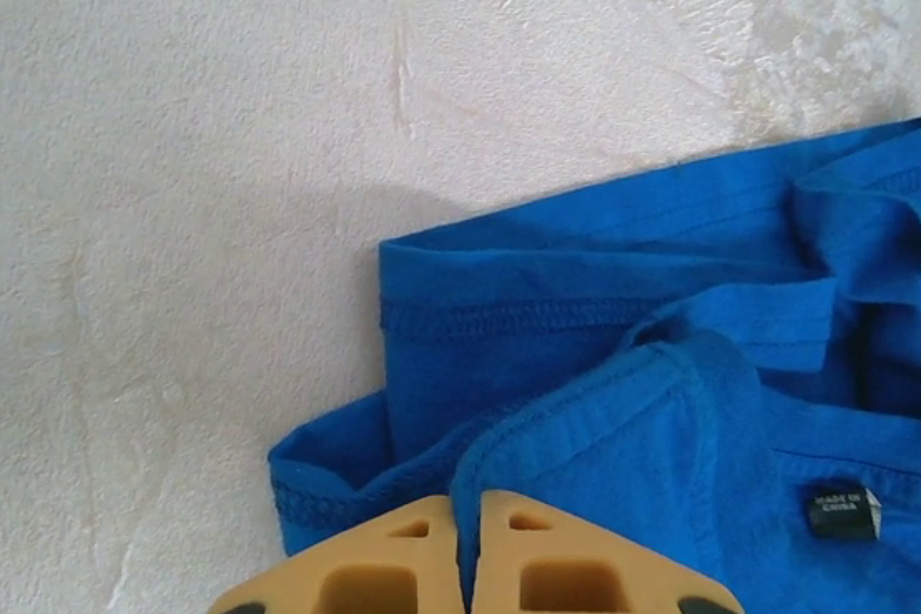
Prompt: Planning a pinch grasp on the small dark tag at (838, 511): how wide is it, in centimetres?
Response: Approximately 1.3 centimetres

